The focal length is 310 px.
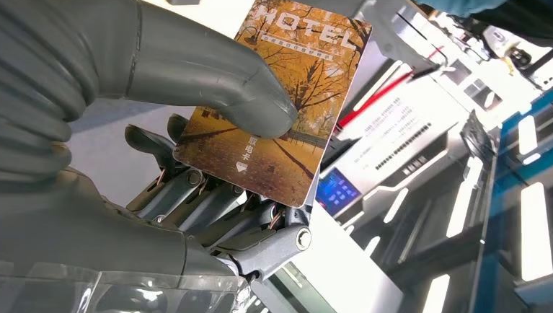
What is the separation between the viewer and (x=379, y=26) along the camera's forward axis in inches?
131.49

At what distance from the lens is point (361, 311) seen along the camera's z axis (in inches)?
124.01

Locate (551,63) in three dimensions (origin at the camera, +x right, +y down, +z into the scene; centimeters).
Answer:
(322.5, -109.3, 354.8)

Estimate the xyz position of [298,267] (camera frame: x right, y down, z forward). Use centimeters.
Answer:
(22.8, 116.3, 322.3)

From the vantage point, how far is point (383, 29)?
3.309 metres

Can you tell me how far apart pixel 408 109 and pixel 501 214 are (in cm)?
290.6

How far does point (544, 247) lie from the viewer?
2.247m

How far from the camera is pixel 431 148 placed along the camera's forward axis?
541.2 centimetres

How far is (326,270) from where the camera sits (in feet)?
10.770

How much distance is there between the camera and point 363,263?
3506 mm

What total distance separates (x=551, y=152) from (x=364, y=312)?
2635mm

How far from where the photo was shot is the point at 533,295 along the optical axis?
202.6 centimetres

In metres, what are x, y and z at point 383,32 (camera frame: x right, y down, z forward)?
(1.143, -1.329, 3.307)

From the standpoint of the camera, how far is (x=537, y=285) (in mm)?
1987
